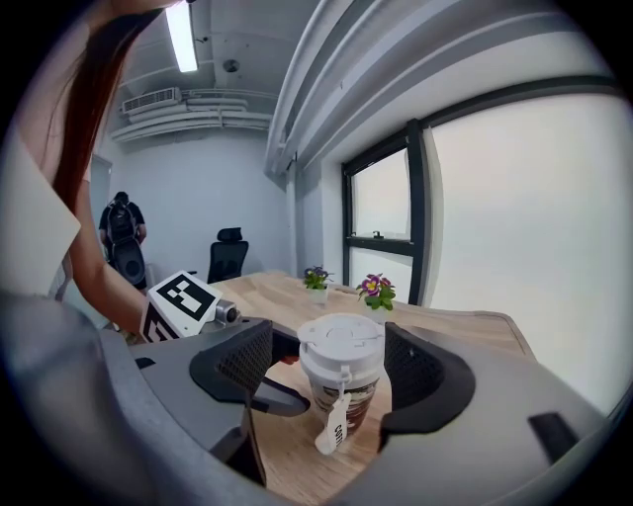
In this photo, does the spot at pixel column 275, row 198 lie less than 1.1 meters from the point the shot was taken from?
no
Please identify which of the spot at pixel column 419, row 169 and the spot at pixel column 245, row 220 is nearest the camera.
the spot at pixel column 419, row 169
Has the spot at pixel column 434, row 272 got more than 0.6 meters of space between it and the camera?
yes
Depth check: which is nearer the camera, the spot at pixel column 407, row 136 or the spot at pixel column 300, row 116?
the spot at pixel column 407, row 136
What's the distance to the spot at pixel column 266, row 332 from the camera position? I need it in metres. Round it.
approximately 0.08 meters
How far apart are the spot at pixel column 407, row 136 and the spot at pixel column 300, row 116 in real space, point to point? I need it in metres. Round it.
approximately 0.85 meters
